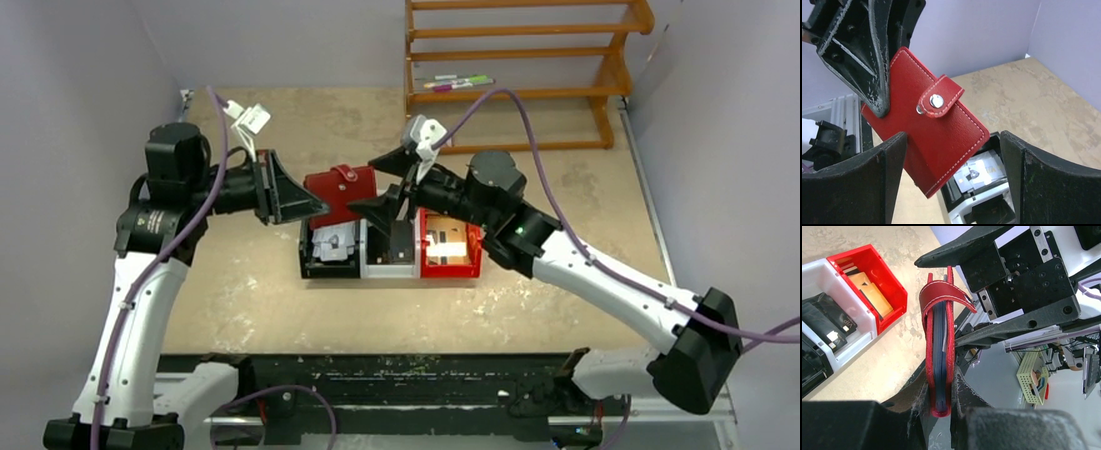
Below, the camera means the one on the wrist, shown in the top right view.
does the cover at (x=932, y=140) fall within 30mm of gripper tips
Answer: yep
